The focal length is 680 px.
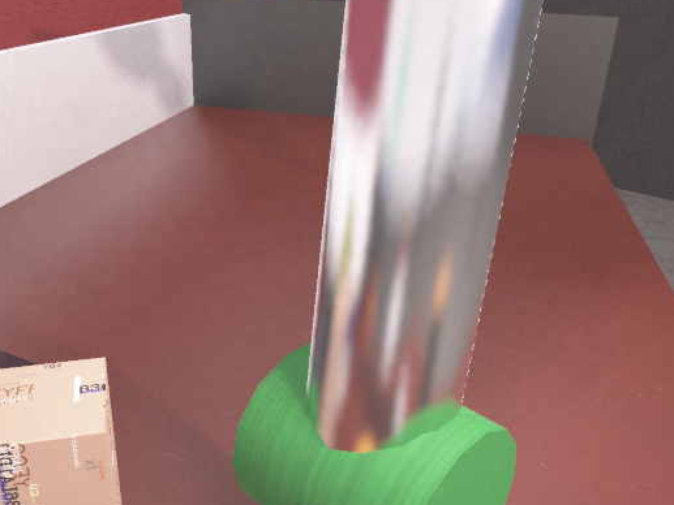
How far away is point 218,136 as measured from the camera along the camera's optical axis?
4.818 feet

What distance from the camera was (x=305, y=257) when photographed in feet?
3.005

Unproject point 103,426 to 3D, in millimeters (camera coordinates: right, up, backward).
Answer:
(-109, -81, -314)

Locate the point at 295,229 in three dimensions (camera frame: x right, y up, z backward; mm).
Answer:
(-62, 34, -1003)

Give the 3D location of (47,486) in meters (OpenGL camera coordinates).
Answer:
(-0.136, -0.110, -0.314)

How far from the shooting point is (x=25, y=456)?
0.304 m

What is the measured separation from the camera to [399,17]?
0.879 ft

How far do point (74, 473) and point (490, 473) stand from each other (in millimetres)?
210

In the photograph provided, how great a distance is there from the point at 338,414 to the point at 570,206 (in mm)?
924

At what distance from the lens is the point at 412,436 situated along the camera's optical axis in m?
0.332

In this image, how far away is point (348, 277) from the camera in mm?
312

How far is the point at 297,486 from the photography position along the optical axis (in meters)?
0.351

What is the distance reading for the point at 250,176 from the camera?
48.17 inches

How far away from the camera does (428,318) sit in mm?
308
